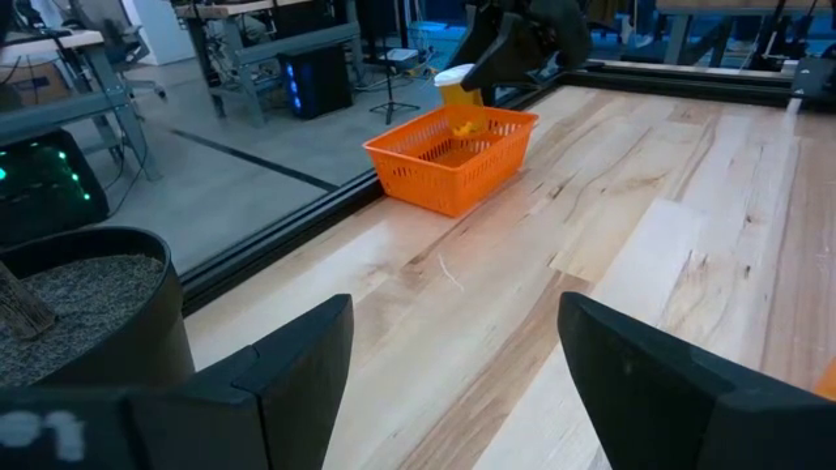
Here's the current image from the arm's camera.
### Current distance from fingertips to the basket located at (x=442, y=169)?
26.3 cm

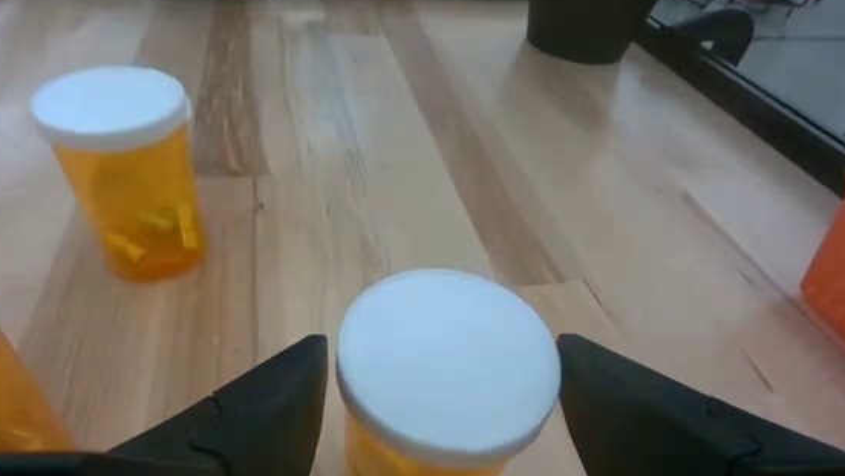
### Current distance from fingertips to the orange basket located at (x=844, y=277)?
18.8 cm

